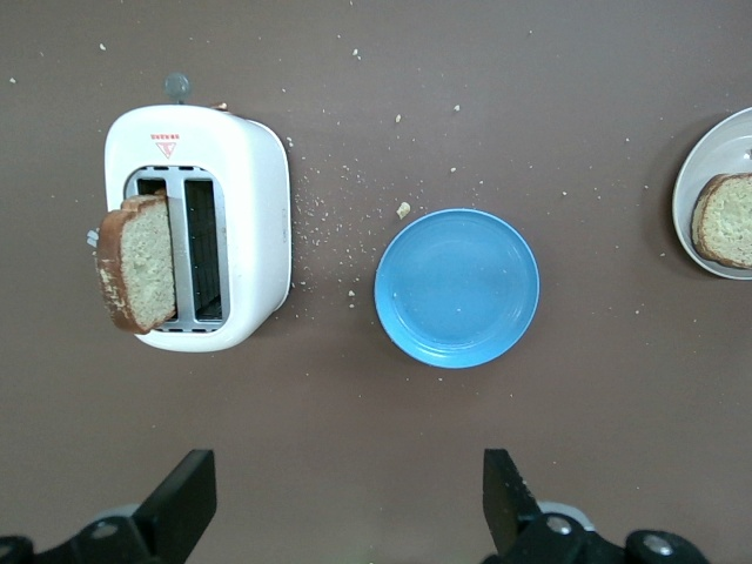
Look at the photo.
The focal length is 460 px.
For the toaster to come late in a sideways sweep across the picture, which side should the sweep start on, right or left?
right

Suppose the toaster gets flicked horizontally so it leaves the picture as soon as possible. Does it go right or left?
left

